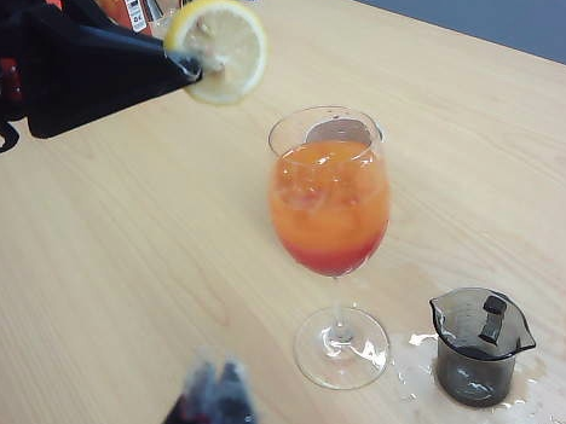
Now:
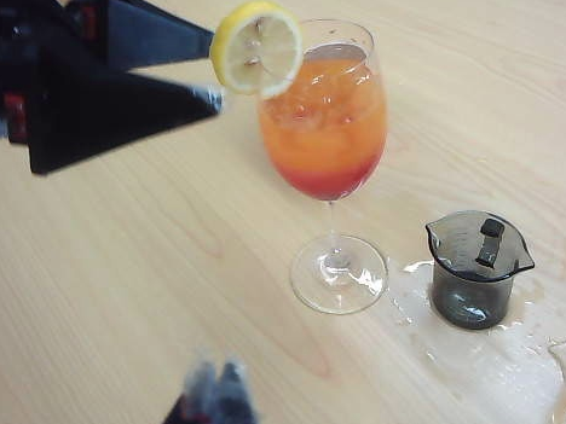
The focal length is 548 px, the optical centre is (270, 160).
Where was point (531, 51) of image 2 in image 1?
[532, 127]
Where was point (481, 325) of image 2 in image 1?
[485, 403]
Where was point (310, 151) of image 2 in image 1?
[317, 230]
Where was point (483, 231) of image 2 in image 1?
[485, 308]
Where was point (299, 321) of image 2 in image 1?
[304, 394]
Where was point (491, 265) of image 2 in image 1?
[494, 341]
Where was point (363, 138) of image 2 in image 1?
[368, 218]
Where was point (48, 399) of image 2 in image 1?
out of view
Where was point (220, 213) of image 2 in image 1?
[228, 279]
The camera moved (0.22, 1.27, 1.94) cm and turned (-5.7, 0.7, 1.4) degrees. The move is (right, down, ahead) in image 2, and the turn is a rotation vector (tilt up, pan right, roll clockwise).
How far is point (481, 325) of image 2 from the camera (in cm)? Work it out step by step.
Same point in image 1: (485, 403)
Lens distortion: small
Corrected for the turn = (485, 403) rotated by (5.7, -0.7, -1.4) degrees = (474, 334)
Parallax in y = 334 - 325 = 9 px, too small to triangulate
Depth ≈ 37.1 cm
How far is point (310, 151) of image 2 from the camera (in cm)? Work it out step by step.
Same point in image 1: (317, 230)
Lens distortion: small
Corrected for the turn = (317, 230) rotated by (5.7, -0.7, -1.4) degrees = (311, 174)
Parallax in y = 174 - 151 = 23 px
Pixels from centre = 174 - 160 = 14 px
Depth = (focal length · move down - pixels from centre · move ahead) / parallax = (548 · 1.27 - 14 · 1.94) / 23 = (695.96 - 27.16) / 23 = 668.8 / 23 = 29.1 cm
